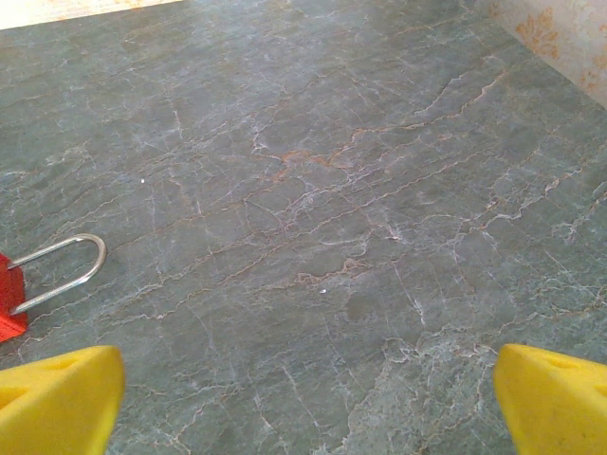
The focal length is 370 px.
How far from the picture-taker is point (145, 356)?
0.16m

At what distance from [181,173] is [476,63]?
0.751ft

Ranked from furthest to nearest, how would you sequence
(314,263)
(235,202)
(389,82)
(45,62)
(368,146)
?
(45,62) → (389,82) → (368,146) → (235,202) → (314,263)

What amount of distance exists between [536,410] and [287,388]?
92 millimetres

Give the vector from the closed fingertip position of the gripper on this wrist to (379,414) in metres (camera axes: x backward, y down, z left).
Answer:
(-0.045, 0.036, -0.027)

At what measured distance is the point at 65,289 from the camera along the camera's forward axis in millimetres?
175

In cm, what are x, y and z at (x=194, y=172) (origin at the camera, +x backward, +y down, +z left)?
(-22.1, -3.1, 6.7)

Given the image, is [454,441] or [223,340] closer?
[454,441]

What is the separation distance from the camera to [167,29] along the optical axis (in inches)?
13.22

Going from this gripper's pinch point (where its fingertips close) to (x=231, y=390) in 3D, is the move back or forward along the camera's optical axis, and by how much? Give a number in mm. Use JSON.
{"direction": "forward", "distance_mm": 53}

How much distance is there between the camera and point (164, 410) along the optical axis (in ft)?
0.47

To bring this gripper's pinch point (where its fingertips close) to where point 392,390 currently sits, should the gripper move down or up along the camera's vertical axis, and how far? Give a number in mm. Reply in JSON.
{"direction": "down", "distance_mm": 29}

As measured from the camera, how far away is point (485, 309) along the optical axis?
0.528 ft

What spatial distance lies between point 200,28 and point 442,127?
0.781 ft

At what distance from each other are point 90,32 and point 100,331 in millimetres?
307

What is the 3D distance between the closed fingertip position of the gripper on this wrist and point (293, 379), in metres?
0.06

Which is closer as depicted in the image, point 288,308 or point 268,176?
point 288,308

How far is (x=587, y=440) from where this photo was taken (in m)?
0.07

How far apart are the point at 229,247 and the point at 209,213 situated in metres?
0.03

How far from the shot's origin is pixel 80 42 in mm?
330

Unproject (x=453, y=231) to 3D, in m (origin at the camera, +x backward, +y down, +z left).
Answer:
(-0.186, 0.004, -0.074)

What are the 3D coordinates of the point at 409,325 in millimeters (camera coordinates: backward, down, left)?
(-158, 43, -44)

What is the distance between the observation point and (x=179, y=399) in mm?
145

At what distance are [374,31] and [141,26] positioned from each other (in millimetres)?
215

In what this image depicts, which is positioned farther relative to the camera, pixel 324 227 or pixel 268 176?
pixel 268 176

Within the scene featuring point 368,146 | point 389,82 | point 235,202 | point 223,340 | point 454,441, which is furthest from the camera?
point 389,82

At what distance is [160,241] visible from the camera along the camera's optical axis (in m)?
0.19
